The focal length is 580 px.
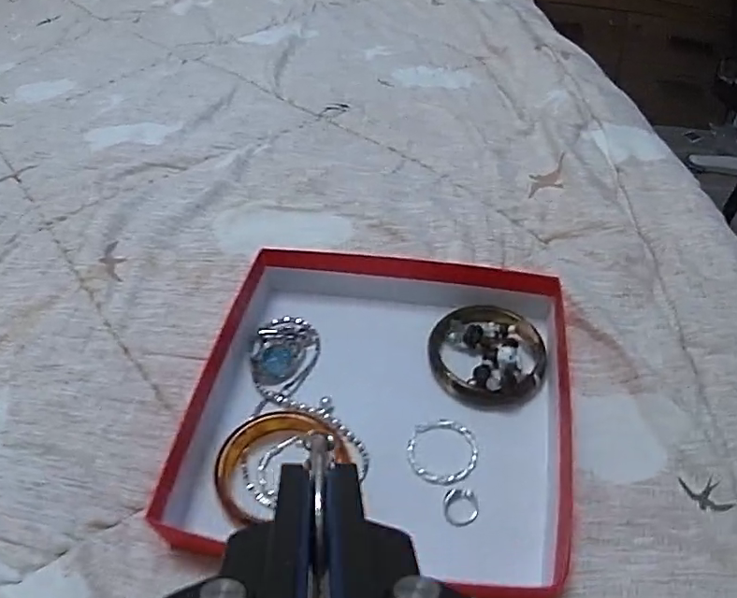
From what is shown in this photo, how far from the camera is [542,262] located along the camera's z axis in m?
0.412

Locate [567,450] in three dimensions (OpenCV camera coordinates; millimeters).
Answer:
(105, 77, 279)

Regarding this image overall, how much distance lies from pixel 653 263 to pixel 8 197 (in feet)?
1.988

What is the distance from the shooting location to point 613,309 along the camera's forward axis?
372 mm

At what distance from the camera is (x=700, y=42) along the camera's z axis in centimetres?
141.8

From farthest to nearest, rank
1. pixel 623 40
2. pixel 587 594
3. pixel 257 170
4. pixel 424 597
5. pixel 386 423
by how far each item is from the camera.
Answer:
1. pixel 623 40
2. pixel 257 170
3. pixel 386 423
4. pixel 587 594
5. pixel 424 597

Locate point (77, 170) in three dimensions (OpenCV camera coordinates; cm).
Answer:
(-30.2, -13.9, 53.7)

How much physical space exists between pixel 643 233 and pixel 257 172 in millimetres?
342

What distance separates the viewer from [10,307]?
1.299 ft

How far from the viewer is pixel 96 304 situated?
39.7 cm

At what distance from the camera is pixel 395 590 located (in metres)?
0.078

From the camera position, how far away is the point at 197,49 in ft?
2.508

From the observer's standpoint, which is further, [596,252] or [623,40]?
[623,40]

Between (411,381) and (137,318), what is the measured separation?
198 millimetres

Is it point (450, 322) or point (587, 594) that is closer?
point (587, 594)

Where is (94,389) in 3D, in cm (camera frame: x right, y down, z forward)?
(-18.0, 5.9, 34.5)

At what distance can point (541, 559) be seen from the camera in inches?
10.55

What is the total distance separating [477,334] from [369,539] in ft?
0.924

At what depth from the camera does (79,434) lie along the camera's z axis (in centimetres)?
32.0

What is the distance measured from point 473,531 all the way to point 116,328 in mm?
275

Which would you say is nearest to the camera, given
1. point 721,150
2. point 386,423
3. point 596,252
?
point 386,423

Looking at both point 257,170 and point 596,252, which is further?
point 257,170

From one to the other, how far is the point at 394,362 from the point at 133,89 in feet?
1.807
